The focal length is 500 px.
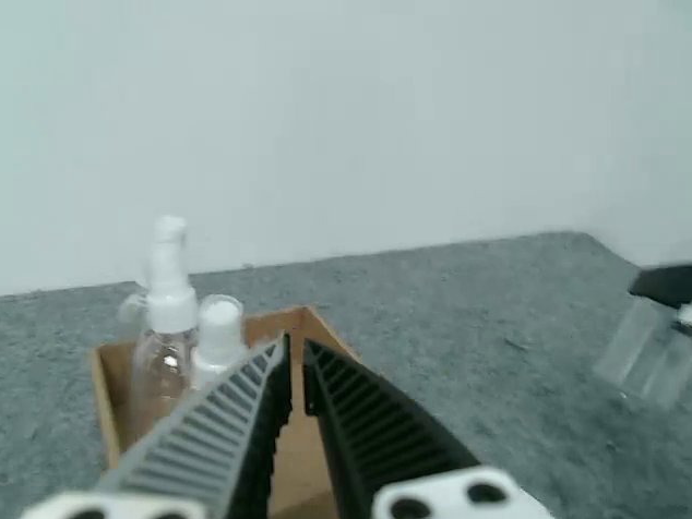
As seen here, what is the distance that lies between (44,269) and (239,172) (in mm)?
189

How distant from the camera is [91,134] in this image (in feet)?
1.256

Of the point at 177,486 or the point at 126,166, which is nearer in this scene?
the point at 177,486

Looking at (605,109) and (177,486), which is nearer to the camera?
(177,486)

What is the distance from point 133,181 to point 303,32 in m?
0.191

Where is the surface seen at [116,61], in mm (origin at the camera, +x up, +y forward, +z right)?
(146, 361, -169)

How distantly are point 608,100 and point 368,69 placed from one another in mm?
318

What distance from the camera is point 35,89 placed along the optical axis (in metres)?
0.348

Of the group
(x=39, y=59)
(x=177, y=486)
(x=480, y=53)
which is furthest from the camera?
(x=480, y=53)

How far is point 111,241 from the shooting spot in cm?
44.2

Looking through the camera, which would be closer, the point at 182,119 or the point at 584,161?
the point at 182,119

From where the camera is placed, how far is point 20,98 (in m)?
0.347

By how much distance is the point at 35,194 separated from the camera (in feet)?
1.287

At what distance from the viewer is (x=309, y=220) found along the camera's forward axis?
1.706ft

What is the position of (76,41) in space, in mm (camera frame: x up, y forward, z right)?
(152, 342, -188)

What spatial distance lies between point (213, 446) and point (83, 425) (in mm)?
264

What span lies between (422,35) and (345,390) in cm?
42.4

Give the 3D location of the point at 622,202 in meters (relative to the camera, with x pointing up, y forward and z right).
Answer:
(0.078, 0.686, 0.378)

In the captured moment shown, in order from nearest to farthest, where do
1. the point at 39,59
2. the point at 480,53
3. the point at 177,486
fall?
the point at 177,486 → the point at 39,59 → the point at 480,53

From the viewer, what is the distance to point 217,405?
0.097m

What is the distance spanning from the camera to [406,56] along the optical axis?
1.502 feet

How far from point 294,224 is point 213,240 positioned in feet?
0.275

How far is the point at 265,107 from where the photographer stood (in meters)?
0.433
